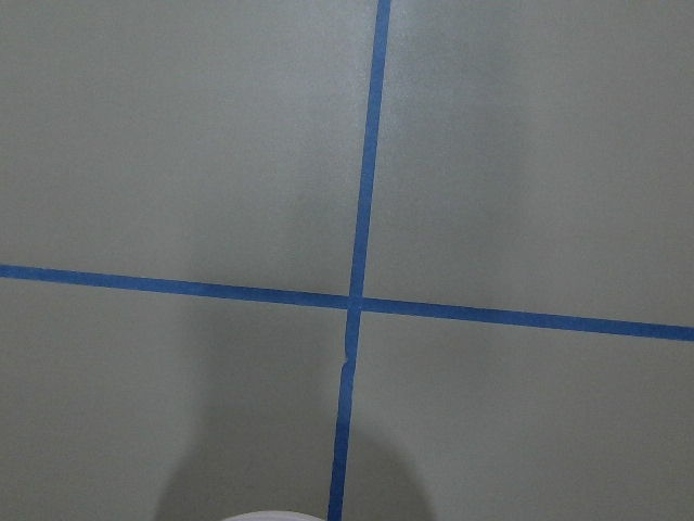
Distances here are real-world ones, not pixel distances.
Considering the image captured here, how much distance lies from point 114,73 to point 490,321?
35.3 cm

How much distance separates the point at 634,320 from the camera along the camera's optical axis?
36.4 centimetres

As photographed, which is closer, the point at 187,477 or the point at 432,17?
the point at 187,477

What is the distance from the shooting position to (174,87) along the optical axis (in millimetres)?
399

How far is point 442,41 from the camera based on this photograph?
1.289ft

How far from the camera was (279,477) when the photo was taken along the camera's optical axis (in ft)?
1.191

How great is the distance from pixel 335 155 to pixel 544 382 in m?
0.228

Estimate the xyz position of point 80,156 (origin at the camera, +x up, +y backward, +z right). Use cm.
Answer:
(8.1, -39.6, -21.2)

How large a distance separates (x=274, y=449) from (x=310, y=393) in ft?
0.157

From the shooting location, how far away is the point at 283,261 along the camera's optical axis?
0.380 metres

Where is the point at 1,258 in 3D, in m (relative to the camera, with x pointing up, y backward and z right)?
(0.000, -0.390, -0.271)

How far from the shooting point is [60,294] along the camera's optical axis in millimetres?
385

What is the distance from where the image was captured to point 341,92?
39.2 centimetres

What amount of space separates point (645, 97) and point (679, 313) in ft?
0.538

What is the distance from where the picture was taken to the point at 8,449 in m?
0.374

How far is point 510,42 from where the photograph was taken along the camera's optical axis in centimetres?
39.0

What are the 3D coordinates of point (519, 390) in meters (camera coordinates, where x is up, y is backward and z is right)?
(-0.095, -0.362, 0.124)

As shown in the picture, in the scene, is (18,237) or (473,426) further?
(18,237)

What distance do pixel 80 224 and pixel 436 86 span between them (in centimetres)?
29.7

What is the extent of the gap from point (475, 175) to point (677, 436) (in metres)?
0.235

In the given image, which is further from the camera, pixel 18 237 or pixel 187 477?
pixel 18 237
